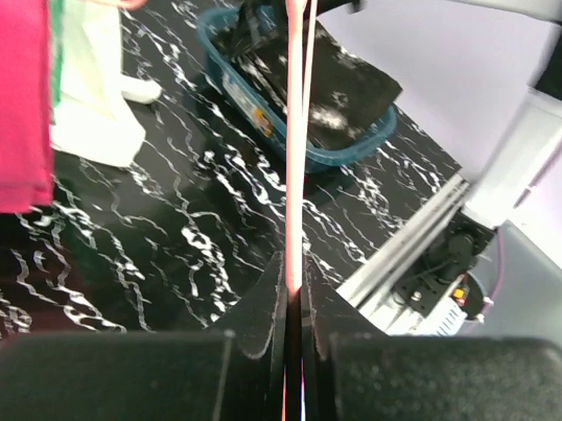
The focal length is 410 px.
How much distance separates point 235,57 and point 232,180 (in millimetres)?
204

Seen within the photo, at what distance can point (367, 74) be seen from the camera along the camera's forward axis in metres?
0.725

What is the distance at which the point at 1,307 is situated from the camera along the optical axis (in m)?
0.451

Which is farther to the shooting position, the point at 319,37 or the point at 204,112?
the point at 319,37

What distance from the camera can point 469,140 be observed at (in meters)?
0.839

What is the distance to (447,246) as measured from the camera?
587 millimetres

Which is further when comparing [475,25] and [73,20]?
[475,25]

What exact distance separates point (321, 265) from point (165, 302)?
0.227 meters

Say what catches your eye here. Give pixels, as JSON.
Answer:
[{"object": "hanger", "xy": [294, 163]}]

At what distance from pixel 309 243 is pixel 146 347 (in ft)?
1.940

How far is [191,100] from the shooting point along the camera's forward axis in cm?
70.2

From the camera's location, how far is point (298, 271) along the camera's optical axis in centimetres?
11.7

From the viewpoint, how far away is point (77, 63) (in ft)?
1.843

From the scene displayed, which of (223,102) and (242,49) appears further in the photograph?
(223,102)

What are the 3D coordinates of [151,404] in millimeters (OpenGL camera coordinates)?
(-10, -15, -31)

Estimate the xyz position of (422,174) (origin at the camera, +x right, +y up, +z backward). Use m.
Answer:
(0.281, 0.071, -0.794)

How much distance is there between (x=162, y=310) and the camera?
50.1 cm

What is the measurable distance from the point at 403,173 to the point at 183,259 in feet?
1.491
